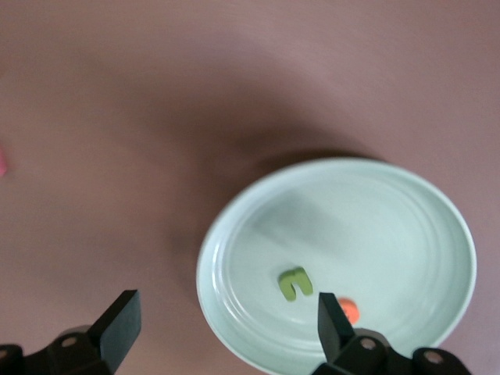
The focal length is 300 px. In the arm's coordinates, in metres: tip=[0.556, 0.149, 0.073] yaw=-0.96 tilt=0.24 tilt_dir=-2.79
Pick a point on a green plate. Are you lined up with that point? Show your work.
Green plate: at (390, 211)
Where the gripper would land: (242, 236)
Offset right in the image: about 0.108 m
Offset up in the image: about 0.021 m
Image right, in the arm's axes = (cos(yaw), sin(yaw)) = (cos(-0.96), sin(-0.96)) = (0.574, -0.819)
Image up, in the arm's axes = (-sin(yaw), cos(yaw)) = (0.819, 0.574)
Move = offset right * image right + offset up * image up = 0.108 * (0.574, -0.819) + 0.021 * (0.819, 0.574) = (0.079, -0.076) m
Target = tip + move = (0.556, 0.149) + (0.079, -0.076) = (0.635, 0.073) m
Length of the move = sqrt(0.079^2 + (-0.076)^2) = 0.110 m
Lined up (within 0.02 m)? 0.110 >= 0.02, so no
